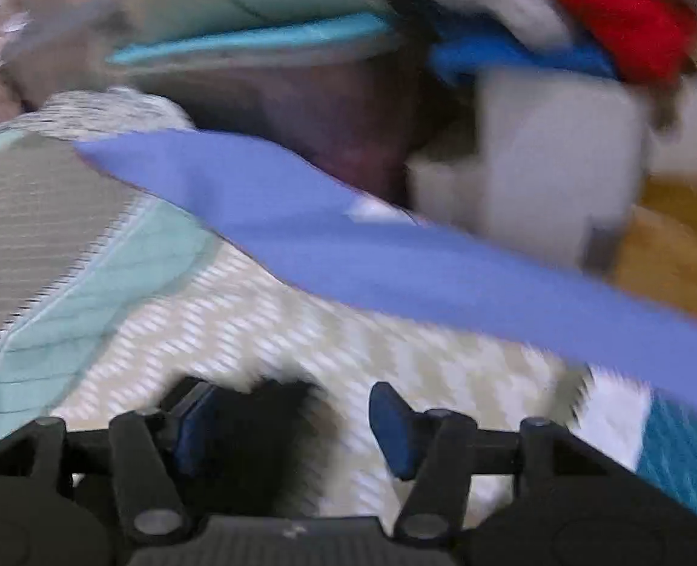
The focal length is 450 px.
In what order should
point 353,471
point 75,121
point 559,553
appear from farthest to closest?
point 75,121 → point 353,471 → point 559,553

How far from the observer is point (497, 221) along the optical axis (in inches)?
13.81

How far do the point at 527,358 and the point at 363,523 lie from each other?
201 millimetres

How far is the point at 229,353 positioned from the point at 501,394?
6.47 inches

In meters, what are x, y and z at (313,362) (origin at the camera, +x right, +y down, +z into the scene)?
(-0.020, 0.046, 0.257)

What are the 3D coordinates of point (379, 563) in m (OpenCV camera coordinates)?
(0.005, 0.035, 0.049)

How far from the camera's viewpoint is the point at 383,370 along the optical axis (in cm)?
24.6

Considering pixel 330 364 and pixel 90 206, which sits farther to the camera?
pixel 90 206

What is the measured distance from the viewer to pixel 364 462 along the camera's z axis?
205 millimetres

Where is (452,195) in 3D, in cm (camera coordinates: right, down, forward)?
(9.0, -7.5, 37.4)

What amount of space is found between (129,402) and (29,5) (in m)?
1.049

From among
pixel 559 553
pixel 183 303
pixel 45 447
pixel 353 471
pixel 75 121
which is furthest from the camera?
pixel 75 121

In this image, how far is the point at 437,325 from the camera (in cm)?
26.2

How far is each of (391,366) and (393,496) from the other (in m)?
0.077

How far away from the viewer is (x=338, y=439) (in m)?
0.216

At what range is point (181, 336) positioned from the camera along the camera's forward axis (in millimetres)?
291

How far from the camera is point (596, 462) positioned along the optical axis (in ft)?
0.236

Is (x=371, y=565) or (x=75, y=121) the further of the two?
(x=75, y=121)

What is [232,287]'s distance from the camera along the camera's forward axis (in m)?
0.317

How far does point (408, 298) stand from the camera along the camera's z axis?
277 millimetres

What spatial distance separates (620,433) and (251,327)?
230mm

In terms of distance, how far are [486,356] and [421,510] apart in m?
0.191

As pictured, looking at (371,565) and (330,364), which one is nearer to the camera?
(371,565)
